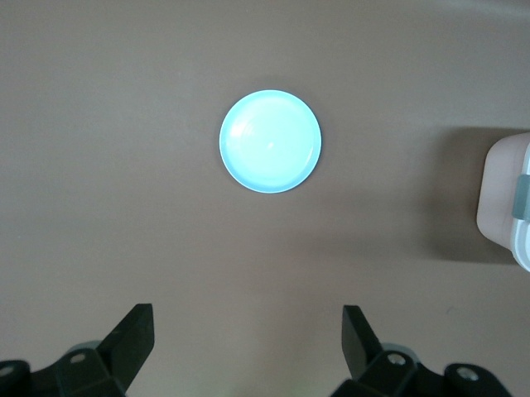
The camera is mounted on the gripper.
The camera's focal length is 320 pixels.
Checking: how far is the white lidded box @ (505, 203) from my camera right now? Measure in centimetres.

51.6 centimetres

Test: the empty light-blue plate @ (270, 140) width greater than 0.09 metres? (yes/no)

yes

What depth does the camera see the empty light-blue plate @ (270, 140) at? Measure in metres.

0.602 metres

